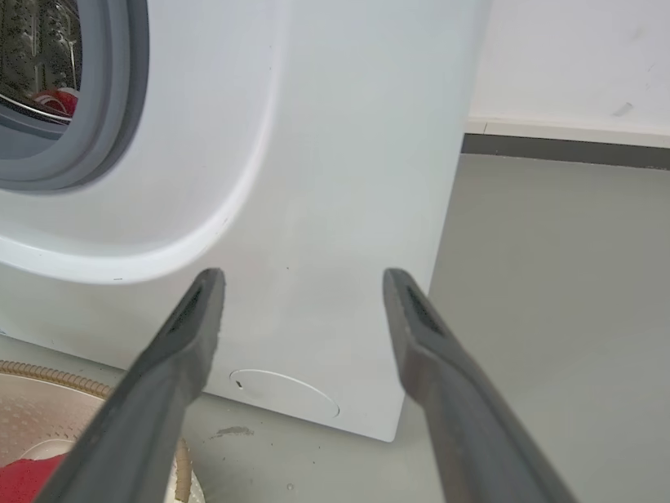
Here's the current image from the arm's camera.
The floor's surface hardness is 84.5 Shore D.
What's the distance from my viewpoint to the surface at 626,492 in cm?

41.7

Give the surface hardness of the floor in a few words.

84.5 Shore D

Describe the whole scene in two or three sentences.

A white front-loading washing machine stands on a grey floor near a white wall, with something red inside its drum. A round basket holding red fabric sits at the lower left. Two grey gripper fingers reach in from the bottom of the view.

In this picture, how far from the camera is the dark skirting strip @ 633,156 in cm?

74.9

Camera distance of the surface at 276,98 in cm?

16.1

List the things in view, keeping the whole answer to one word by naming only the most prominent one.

Washer

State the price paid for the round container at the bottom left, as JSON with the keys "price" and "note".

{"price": null, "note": "The price can't be told from the photo."}

